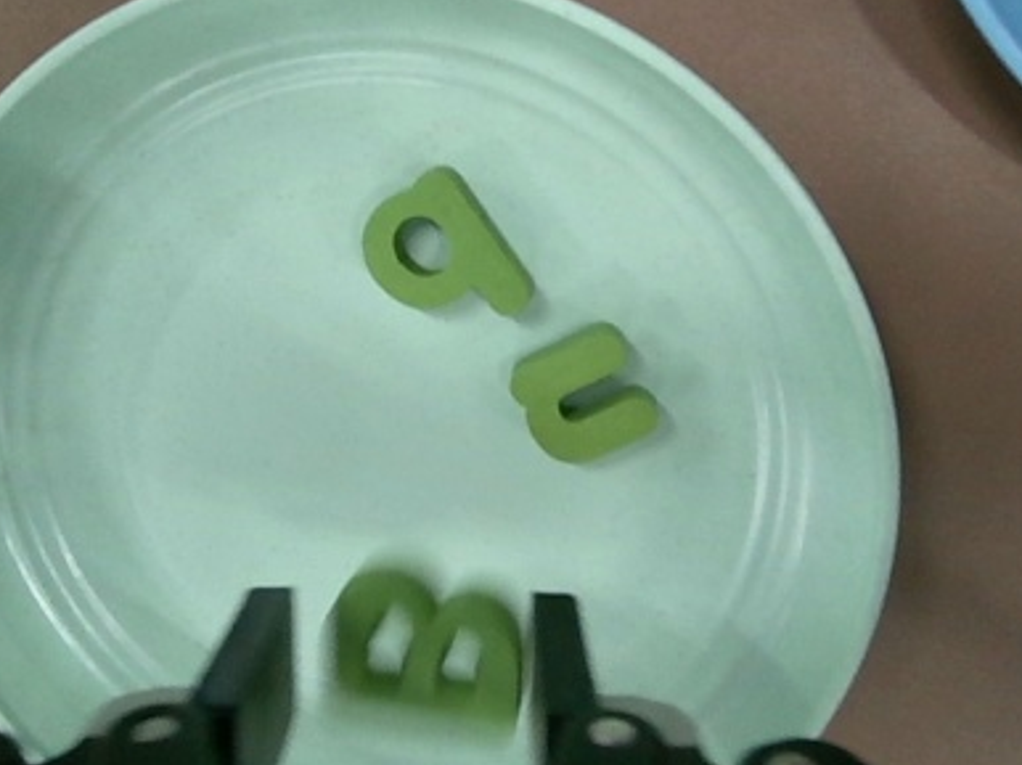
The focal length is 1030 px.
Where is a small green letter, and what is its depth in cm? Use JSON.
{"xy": [480, 266], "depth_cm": 19.8}
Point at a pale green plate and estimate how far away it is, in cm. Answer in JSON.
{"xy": [157, 398], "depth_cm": 21.9}
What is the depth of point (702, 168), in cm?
18.6
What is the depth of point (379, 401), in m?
0.213
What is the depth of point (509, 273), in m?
0.197
